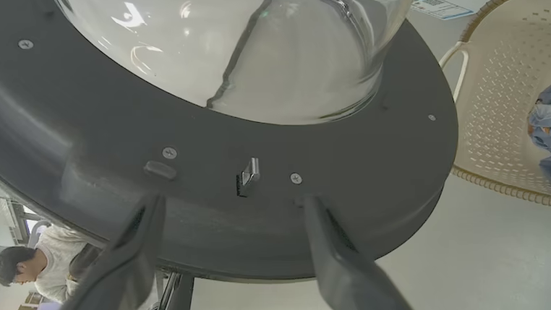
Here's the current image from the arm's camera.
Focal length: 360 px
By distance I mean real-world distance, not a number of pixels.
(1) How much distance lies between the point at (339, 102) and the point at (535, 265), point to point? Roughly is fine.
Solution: About 0.47 meters.
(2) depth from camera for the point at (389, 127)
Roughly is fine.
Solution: About 0.19 meters.
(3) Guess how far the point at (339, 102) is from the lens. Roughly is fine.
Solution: About 0.18 meters.
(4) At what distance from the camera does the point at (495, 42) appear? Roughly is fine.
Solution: About 0.49 meters.
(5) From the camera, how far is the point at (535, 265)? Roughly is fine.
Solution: About 0.50 meters.
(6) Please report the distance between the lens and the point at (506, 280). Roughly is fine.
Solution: About 0.53 meters.
